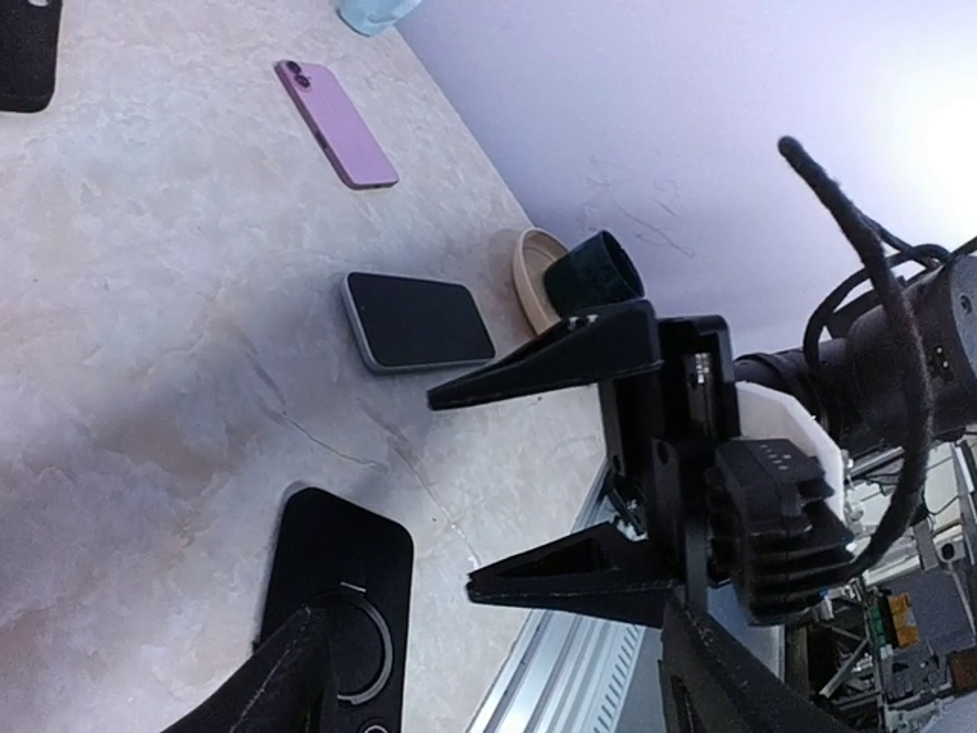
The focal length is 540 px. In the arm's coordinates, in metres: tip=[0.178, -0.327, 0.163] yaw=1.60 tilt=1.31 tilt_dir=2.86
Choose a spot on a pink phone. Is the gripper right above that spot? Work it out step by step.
Pink phone: at (333, 121)
Spot straight below the gripper: (204, 670)
Offset right in the picture ≈ -0.035 m (measured in the arm's xy plane; from this camera angle, the point appears right of the landing spot)
Offset up in the picture ≈ 0.407 m
Picture right, in the arm's axes = (cos(yaw), sin(yaw)) = (cos(1.60), sin(1.60)) = (-0.029, 1.000)
Picture up, in the arm's axes = (-sin(yaw), cos(yaw)) = (-1.000, -0.029)
Move = offset right · picture right + offset up · picture up = -0.035 · (-0.029, 1.000) + 0.407 · (-1.000, -0.029) = (-0.406, -0.047) m
Goal = tip + move = (0.178, -0.327) + (-0.406, -0.047) = (-0.228, -0.374) m
Length of the move = √((-0.406)² + (-0.047)²) = 0.409 m
Lined up (within 0.02 m)? 0.409 ≥ 0.02, so no
